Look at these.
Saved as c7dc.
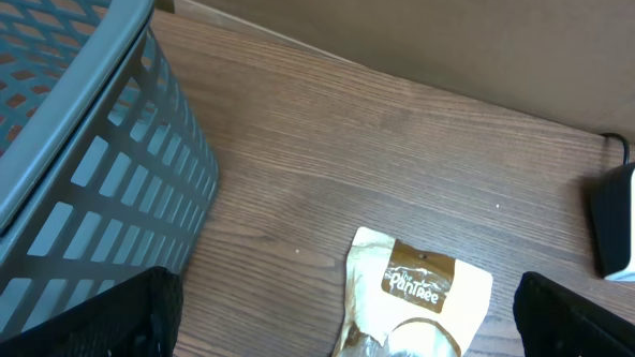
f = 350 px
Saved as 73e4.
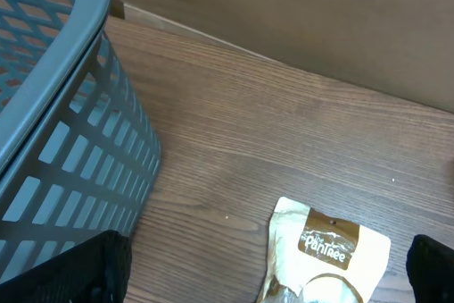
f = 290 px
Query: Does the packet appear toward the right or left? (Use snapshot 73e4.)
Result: Right
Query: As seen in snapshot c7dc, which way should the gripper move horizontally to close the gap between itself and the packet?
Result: Right
